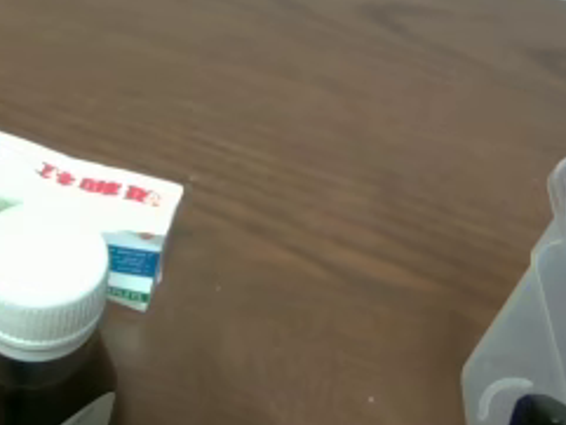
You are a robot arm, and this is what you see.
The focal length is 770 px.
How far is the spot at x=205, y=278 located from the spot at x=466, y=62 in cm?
They're about 26.8 centimetres apart.
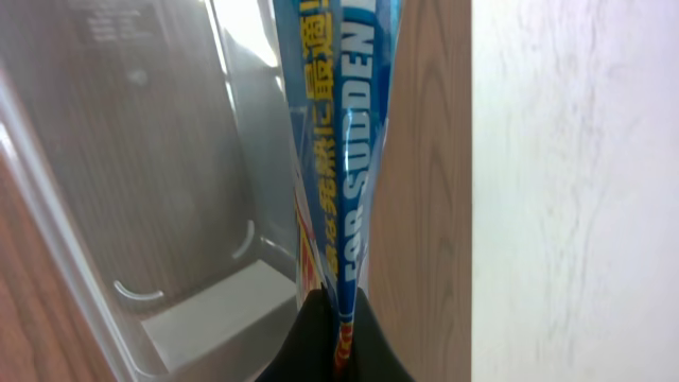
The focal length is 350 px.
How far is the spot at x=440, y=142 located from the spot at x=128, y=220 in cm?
They're about 36.6 centimetres apart.
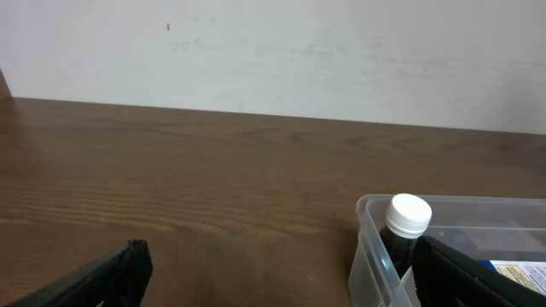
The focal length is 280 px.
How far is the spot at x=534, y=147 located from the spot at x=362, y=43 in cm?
They're about 44.5 centimetres apart.
